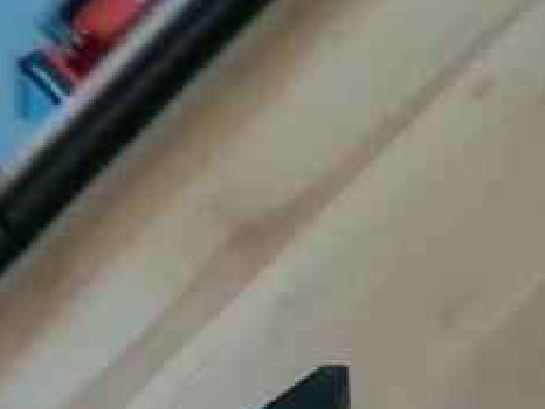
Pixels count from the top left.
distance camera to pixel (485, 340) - 0.285 m
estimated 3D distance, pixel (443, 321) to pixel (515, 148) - 0.077 m
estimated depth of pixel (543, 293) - 0.281 m
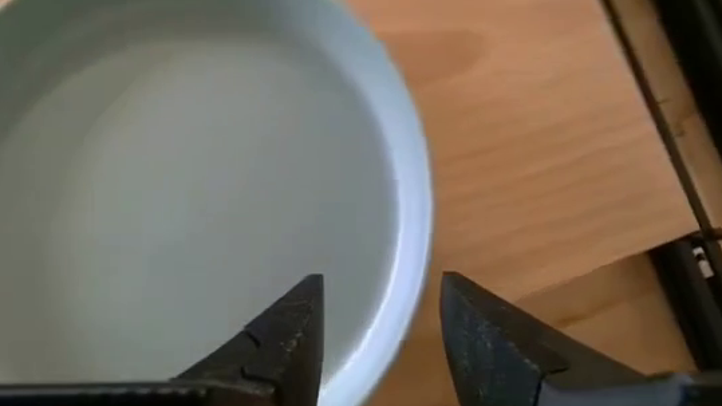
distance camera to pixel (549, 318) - 0.221 m
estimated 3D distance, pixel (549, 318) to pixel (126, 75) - 0.224 m
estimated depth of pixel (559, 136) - 0.182 m
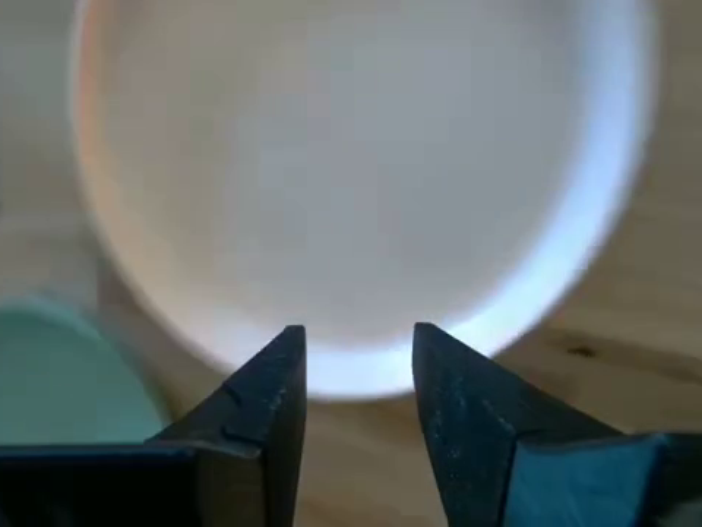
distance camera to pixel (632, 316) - 0.221 m
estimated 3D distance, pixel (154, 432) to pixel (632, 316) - 0.298 m
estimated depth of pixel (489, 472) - 0.070 m
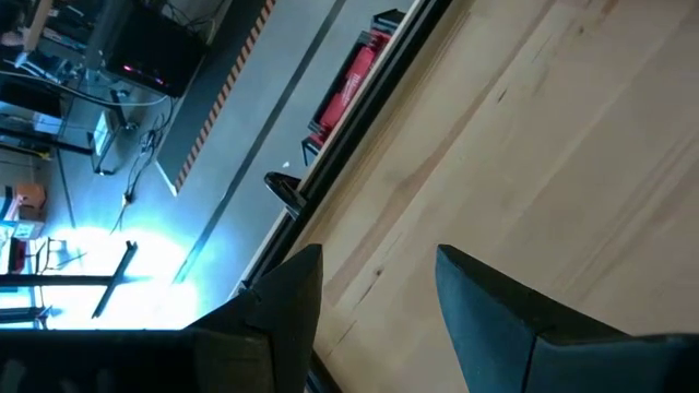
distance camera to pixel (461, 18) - 0.348 m
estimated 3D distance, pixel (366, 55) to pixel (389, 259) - 0.845 m
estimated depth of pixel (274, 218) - 1.821 m
